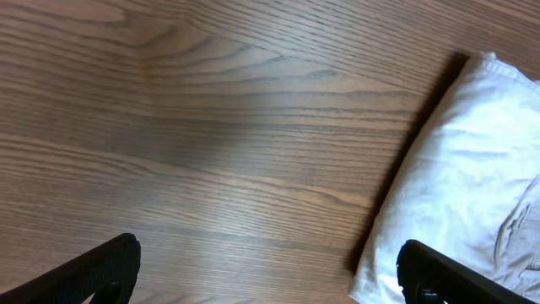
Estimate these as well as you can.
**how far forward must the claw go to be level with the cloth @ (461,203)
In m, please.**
0.169 meters

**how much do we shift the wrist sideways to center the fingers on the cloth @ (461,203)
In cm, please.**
20.7 centimeters right

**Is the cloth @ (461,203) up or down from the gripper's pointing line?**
down

